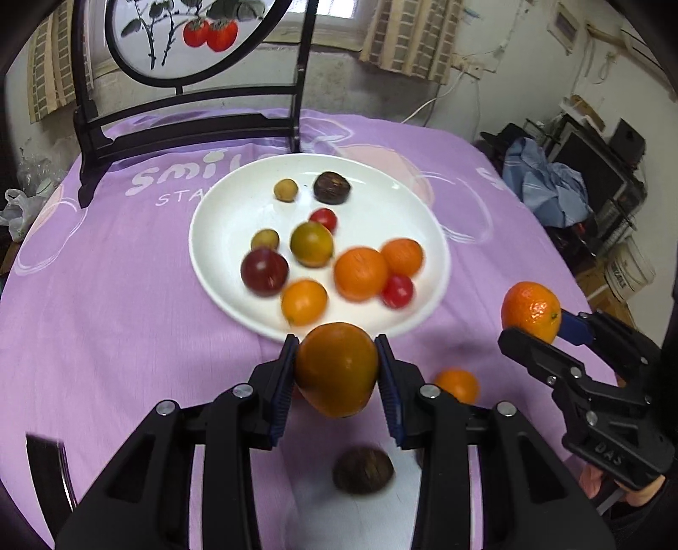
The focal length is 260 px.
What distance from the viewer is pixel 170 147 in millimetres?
299

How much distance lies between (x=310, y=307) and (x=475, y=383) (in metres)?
0.14

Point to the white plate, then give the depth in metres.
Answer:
(220,220), 0.245 metres

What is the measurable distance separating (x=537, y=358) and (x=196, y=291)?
252mm

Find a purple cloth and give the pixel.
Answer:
[106,317]

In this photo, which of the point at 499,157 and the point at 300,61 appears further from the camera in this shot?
the point at 499,157

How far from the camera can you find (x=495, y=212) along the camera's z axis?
36.1 cm

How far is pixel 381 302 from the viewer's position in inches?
9.03

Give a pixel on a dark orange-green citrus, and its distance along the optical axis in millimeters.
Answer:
(336, 367), 93 millimeters

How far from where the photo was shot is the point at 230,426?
0.06m

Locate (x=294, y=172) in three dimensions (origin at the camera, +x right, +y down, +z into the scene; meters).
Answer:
(-0.051, -0.133, 0.306)

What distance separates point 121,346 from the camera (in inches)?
6.38

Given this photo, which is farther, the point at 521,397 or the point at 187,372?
the point at 521,397

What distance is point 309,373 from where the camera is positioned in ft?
0.32

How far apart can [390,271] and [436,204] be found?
0.570 feet

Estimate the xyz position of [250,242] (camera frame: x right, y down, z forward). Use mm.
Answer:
(-84, -36, 246)

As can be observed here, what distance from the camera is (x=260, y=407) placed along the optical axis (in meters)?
0.07

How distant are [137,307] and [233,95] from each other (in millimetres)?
291

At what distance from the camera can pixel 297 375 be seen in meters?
0.10
